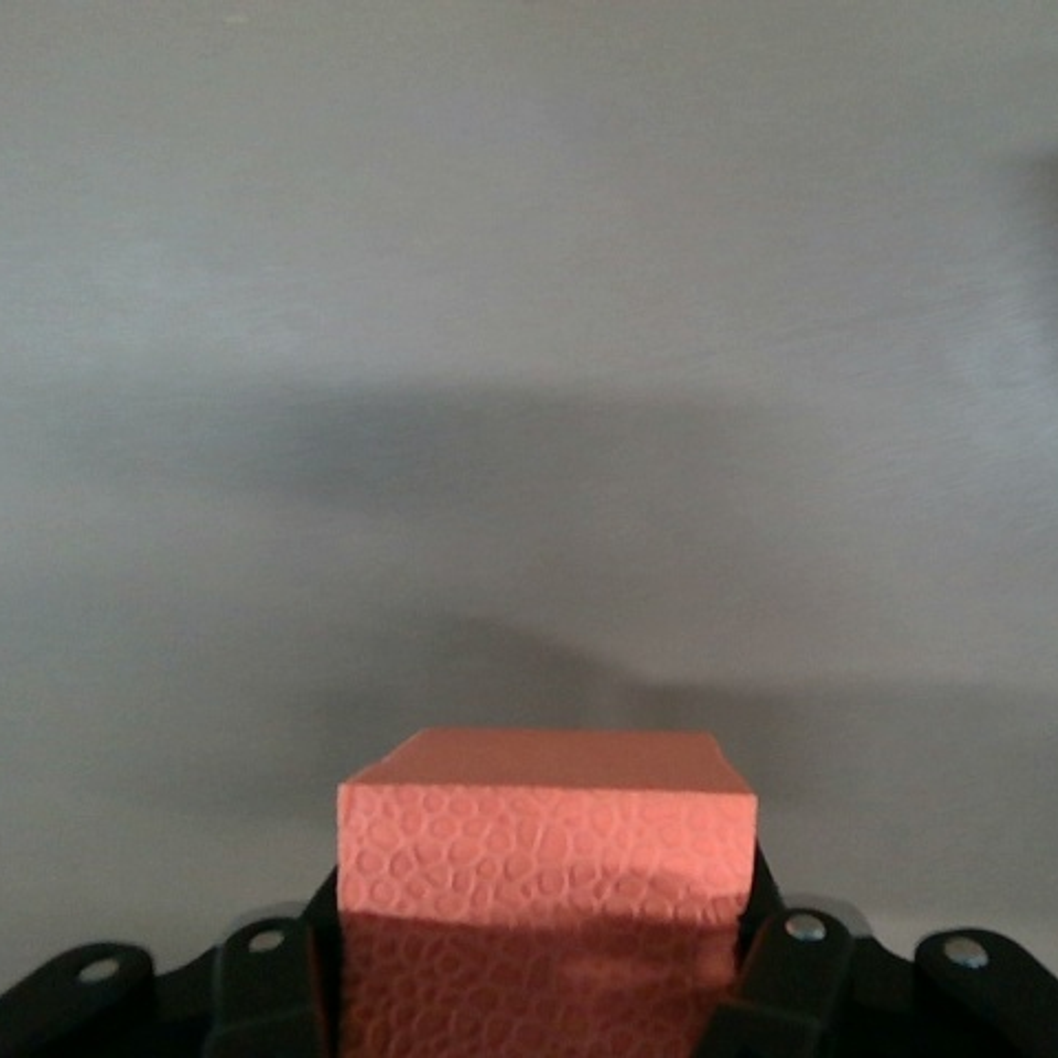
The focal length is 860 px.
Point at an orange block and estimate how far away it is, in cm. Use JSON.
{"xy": [545, 887], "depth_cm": 11.9}
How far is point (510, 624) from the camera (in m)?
0.239
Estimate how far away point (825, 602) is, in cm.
22.4
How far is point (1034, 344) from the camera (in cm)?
20.8
